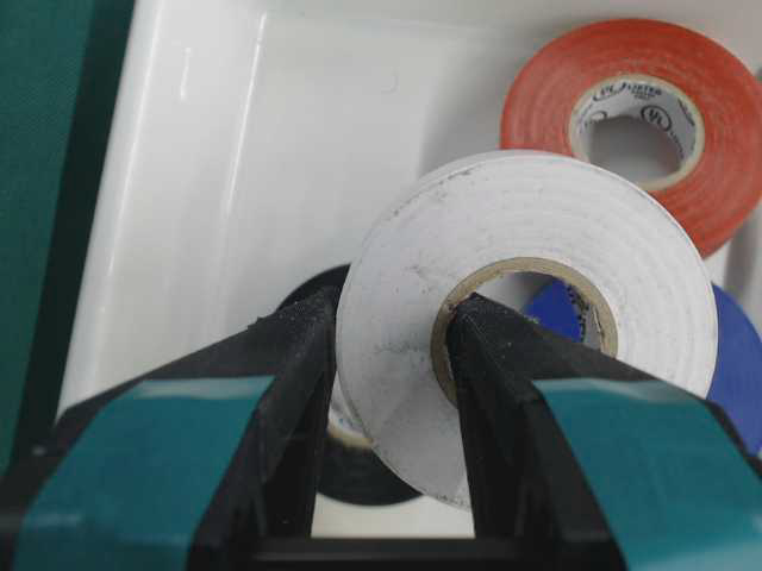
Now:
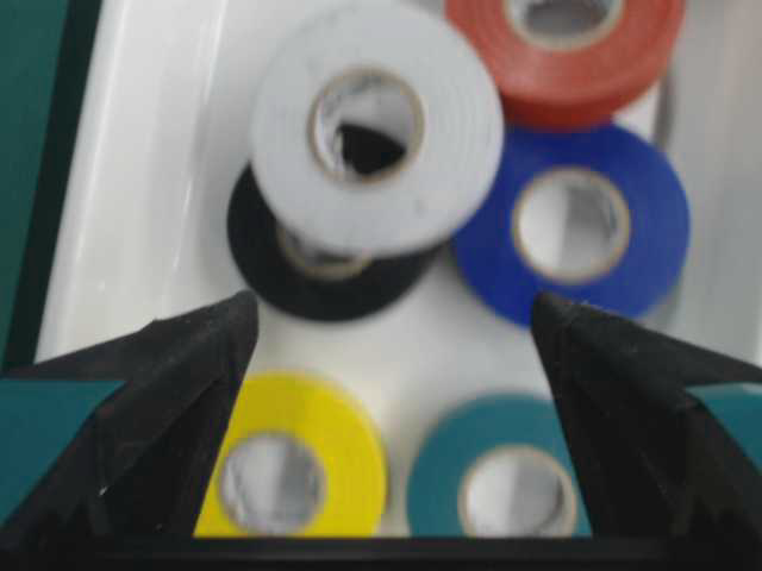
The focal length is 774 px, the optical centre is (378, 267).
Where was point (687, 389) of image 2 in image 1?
on the gripper
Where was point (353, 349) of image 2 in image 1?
[392, 519]
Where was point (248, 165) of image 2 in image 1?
hidden
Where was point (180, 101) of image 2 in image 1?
[198, 241]
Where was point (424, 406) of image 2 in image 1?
out of view
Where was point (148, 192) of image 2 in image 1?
[162, 349]
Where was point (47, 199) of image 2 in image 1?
[48, 342]
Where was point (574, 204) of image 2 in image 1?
hidden
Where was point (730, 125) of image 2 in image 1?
out of view
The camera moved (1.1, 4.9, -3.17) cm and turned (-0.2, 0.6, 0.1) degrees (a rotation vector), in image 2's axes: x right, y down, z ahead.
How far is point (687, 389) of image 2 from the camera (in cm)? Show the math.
Match in image 1: it moves with the camera, so can't triangulate
Estimated depth ≈ 10.3 cm
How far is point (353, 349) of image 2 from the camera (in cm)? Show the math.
Match in image 1: (392, 519)
Lens distortion: small
Without the rotation = (392, 519) rotated by (0.2, -0.6, -0.1) degrees = (384, 516)
Parallax in y = 516 - 349 = 167 px
Pixels from centre = 516 - 267 = 249 px
Depth = (focal length × move down - pixels from centre × move ahead) / parallax = (774 × 4.9 - 249 × (-3.17)) / 167 = (3792.6 - (-789.33)) / 167 = 4581.93 / 167 = 27.4 cm
